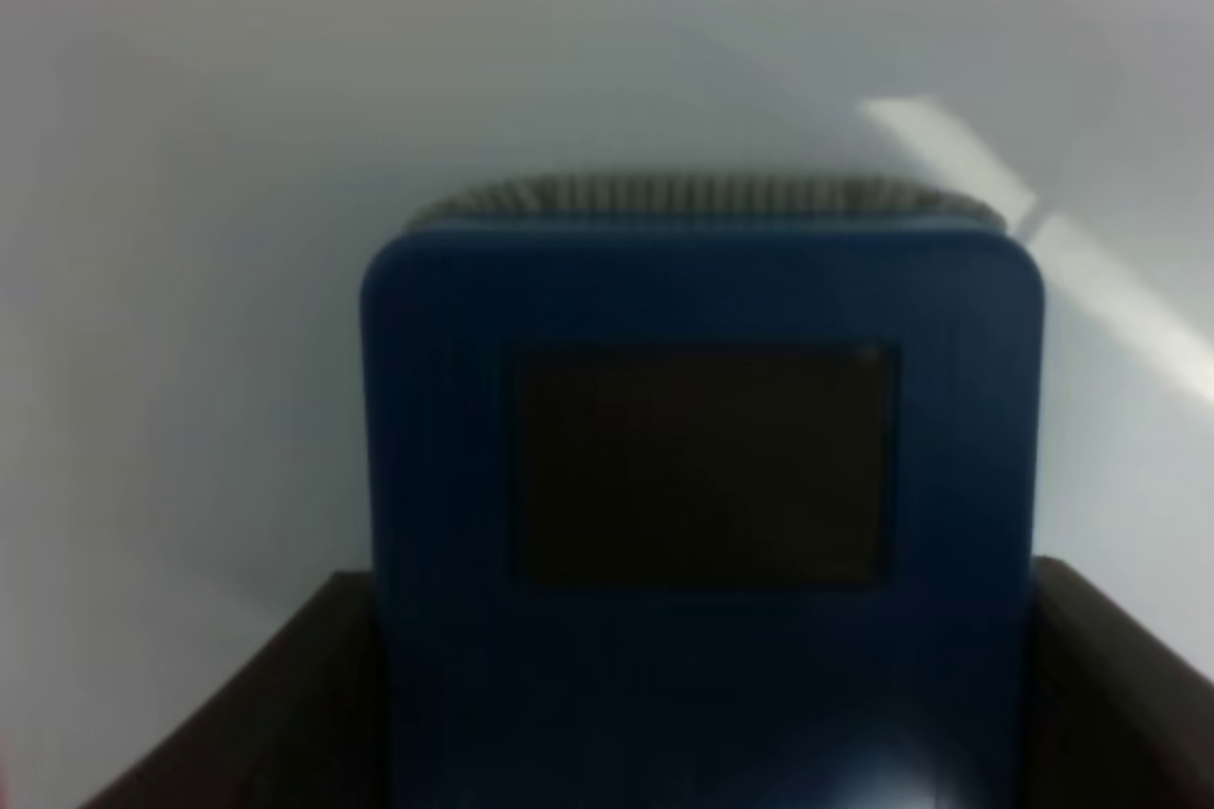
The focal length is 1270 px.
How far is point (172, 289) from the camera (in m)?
0.121
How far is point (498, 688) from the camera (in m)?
0.106
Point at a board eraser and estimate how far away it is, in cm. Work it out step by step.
Pixel: (701, 490)
Edges: (375, 518), (1031, 518)
Size in pixels = 1031 - 375 = 656 px
Actual size ≈ 5.4 cm
Distance from the camera = focal length · actual size / size in pixels = 1270 · 5.4 / 656 = 10.5 cm
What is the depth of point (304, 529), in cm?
12.7
